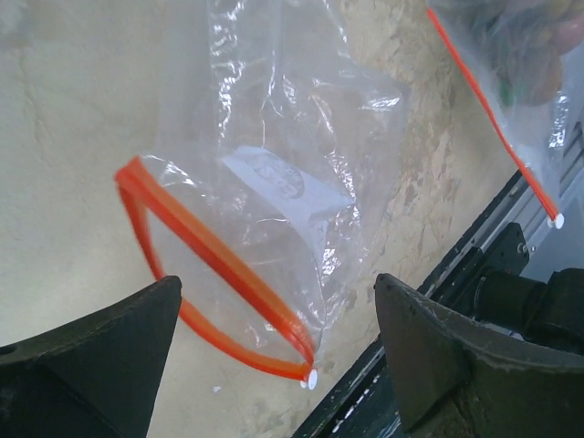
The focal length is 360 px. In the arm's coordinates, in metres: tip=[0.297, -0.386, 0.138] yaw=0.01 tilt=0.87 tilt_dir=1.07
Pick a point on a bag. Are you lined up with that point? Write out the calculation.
Bag: at (256, 201)
Where the gripper would land if lowered vertically: (196, 241)
Error right in the picture ~ 0.045 m
Error up in the picture ~ 0.028 m
Picture right, in the arm's axes = (cos(yaw), sin(yaw)) = (cos(0.01), sin(0.01)) = (1.000, 0.010)
Picture up, in the arm's axes = (-sin(yaw), cos(yaw)) = (-0.010, 1.000)
Move = error right * picture right + error up * picture up = 0.045 * (1.000, 0.010) + 0.028 * (-0.010, 1.000) = (0.045, 0.028) m
Goal = tip + move = (0.297, -0.386) + (0.045, 0.028) = (0.342, -0.358) m
Distance to move = sqrt(0.045**2 + 0.028**2) = 0.053 m
Lined up (within 0.02 m)? 0.053 >= 0.02, so no
